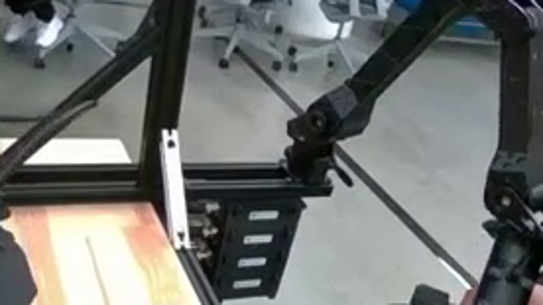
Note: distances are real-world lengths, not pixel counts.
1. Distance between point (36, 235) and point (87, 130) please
7.1 feet
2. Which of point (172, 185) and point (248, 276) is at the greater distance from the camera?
point (248, 276)
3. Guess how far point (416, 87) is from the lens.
15.0 feet
